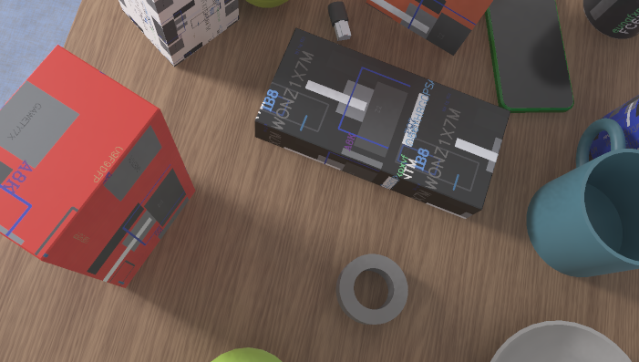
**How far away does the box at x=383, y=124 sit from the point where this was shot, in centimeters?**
Roughly 43.0 cm.

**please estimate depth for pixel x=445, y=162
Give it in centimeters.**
42.7 cm, roughly.

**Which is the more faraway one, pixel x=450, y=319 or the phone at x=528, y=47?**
The phone at x=528, y=47 is the more distant one.

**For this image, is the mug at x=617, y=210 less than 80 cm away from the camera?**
yep

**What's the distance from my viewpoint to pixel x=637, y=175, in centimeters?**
The camera is 42.7 cm from pixel x=637, y=175.

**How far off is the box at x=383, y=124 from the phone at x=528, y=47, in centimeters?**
I get 17.7 cm.

